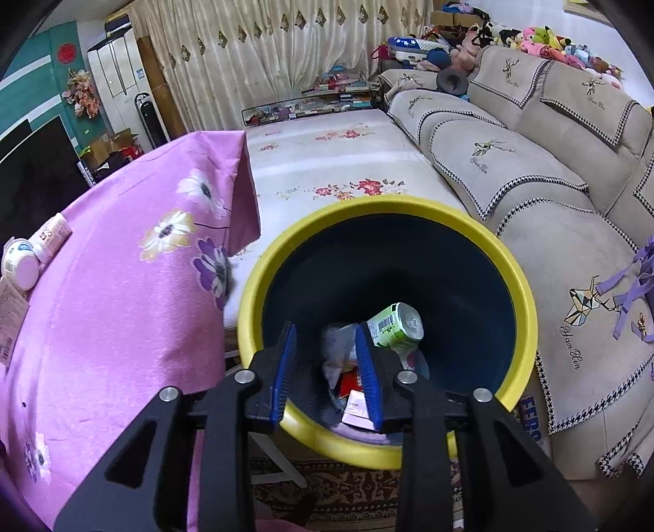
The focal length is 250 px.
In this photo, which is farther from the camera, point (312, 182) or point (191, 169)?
point (312, 182)

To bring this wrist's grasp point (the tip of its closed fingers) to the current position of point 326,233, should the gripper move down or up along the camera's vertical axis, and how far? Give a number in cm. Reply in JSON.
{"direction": "up", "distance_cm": 7.0}

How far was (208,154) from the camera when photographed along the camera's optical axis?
0.297 meters

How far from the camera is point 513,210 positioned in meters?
0.556

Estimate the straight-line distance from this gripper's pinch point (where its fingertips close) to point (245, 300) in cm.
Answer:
8.2

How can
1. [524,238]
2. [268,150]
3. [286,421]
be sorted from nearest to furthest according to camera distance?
1. [286,421]
2. [524,238]
3. [268,150]

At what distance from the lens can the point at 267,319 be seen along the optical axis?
0.197 m

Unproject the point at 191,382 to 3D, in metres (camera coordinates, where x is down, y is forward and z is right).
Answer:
(0.067, 0.121, -0.078)

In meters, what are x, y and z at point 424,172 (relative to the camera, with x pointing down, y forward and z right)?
(-0.467, 1.107, 0.494)

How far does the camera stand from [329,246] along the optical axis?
0.251 meters

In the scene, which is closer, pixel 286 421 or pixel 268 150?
pixel 286 421

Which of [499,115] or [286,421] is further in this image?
[499,115]

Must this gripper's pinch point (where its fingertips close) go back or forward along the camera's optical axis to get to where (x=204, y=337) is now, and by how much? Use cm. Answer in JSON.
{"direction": "forward", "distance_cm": 2.3}

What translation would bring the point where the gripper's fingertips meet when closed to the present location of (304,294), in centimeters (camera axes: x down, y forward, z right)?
(-1.0, 12.6, -2.1)

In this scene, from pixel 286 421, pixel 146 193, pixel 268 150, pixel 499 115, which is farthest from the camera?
pixel 268 150

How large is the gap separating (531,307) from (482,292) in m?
0.063

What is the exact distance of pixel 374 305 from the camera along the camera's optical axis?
0.325 meters

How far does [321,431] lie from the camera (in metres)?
0.121

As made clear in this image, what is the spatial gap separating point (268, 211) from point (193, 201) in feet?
2.848

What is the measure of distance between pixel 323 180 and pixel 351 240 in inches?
38.98

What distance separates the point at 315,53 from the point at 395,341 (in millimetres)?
2675

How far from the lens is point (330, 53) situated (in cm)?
179.7

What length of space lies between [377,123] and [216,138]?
165.1 cm

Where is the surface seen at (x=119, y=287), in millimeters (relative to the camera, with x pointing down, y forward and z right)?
(16, 155, -168)

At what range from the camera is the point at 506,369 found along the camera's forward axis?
136mm

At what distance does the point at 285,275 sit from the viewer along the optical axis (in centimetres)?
22.4

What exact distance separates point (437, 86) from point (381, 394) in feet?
6.506
